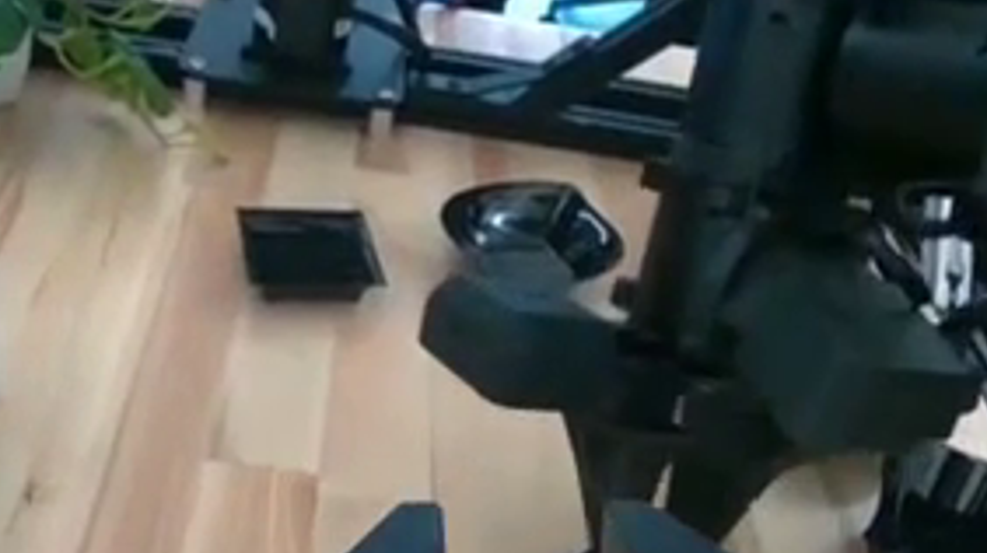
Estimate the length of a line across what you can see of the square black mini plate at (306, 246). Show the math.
Actual span ≈ 6.3 cm
Edges: (243, 253), (376, 253)
Span in pixels = 376 − 243 = 133 px
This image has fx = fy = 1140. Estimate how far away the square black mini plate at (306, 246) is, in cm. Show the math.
Distance = focal length × actual span ÷ span in pixels = 1140 × 6.3 ÷ 133 = 54.0 cm
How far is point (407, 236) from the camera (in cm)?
57.7
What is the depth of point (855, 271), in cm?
33.1
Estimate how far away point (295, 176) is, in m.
0.604
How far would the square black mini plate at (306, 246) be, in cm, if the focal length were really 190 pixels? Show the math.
Distance = focal length × actual span ÷ span in pixels = 190 × 6.3 ÷ 133 = 9.0 cm
